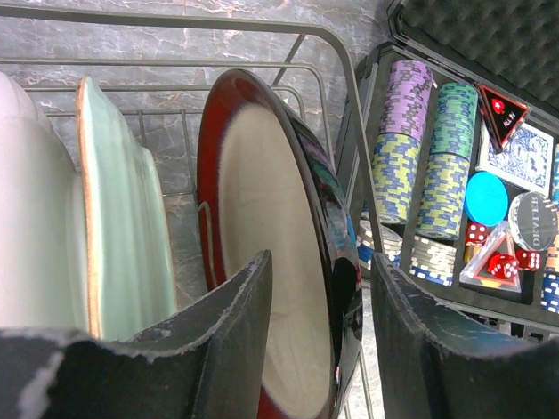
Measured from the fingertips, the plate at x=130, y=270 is 6.7 cm away.
